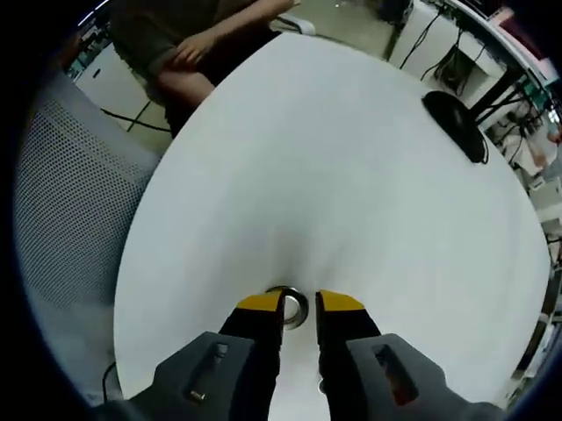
What's the depth of the surface at (x=144, y=228) in this frame?
13.5 cm
The surface at (x=247, y=82) farther than the surface at (x=233, y=338) by?
11.2 cm
How far away does the surface at (x=179, y=343) sit from the point where this was shot?
11.4 cm
From the camera's point of view, how much farther is the surface at (x=343, y=92) than the surface at (x=232, y=297)?
4.0 cm
Please report the distance between the lens and the surface at (x=295, y=300).
12.6 cm
